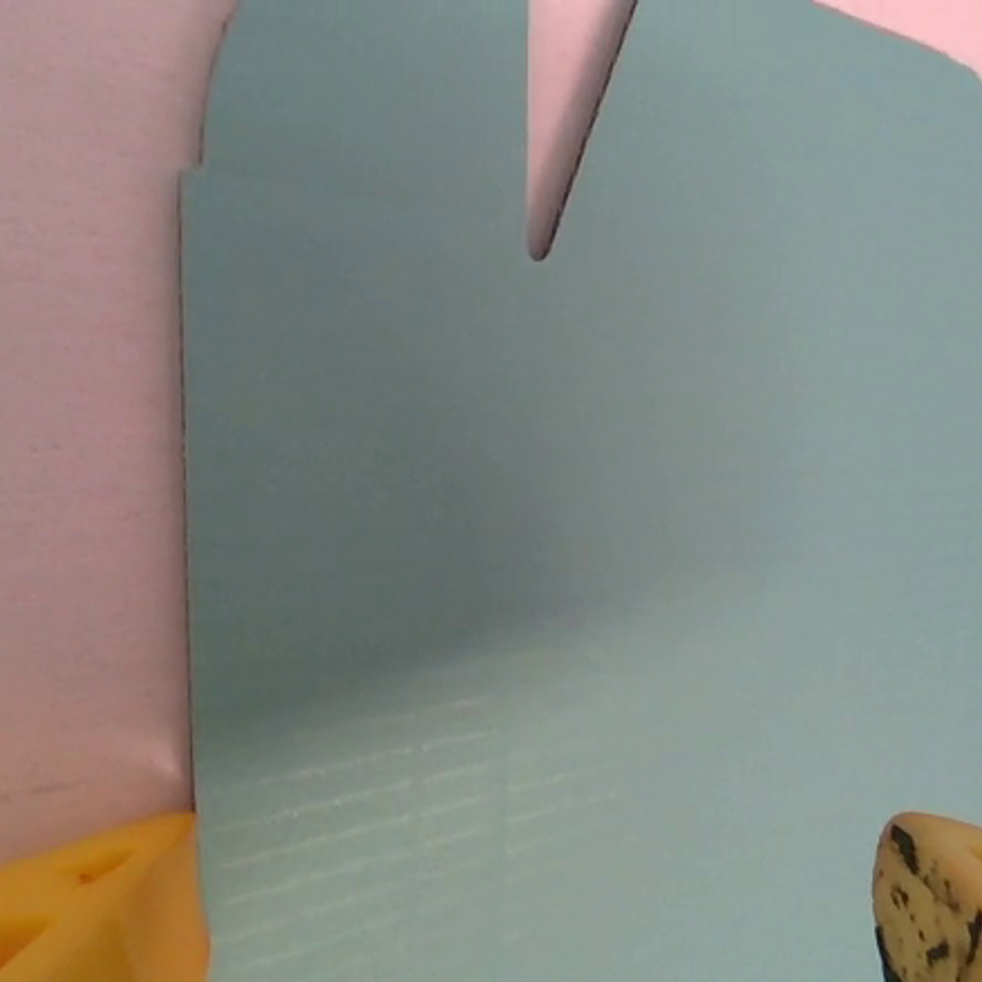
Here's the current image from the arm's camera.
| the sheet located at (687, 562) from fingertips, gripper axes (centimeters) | 1.8 to the right, 1.4 up, 4.3 forward |
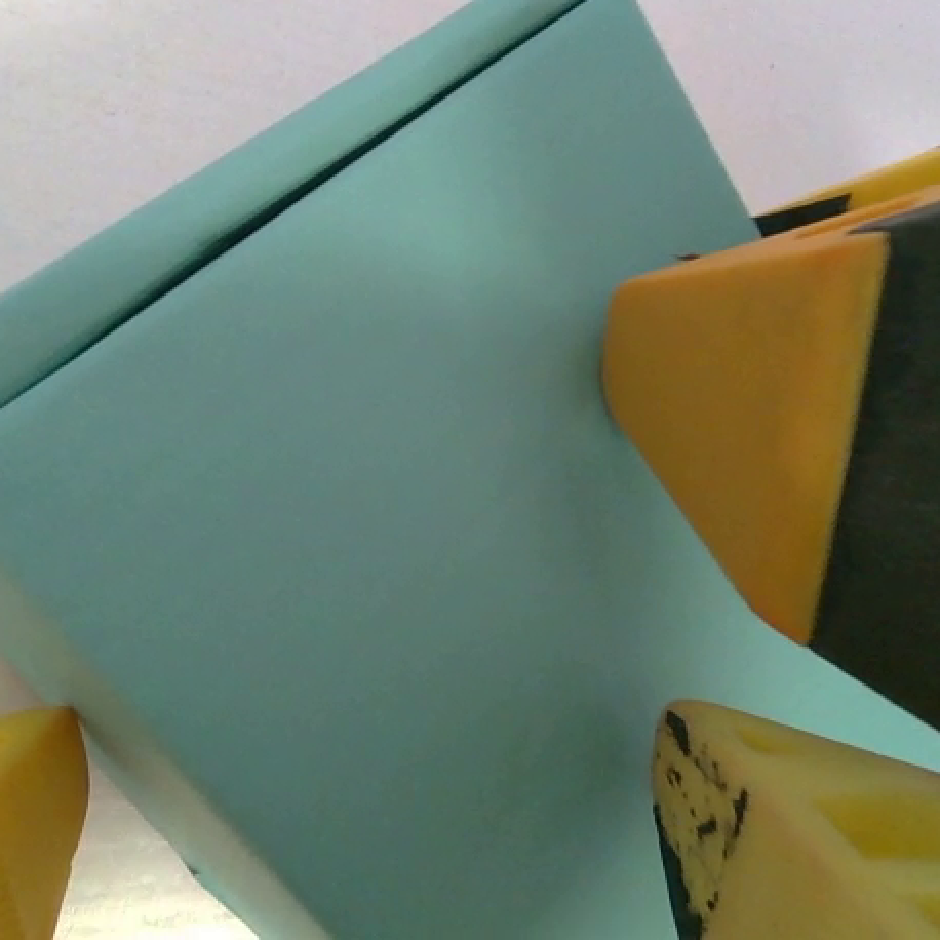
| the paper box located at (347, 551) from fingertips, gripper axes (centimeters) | 0.3 to the left, 2.7 up, 0.0 forward |
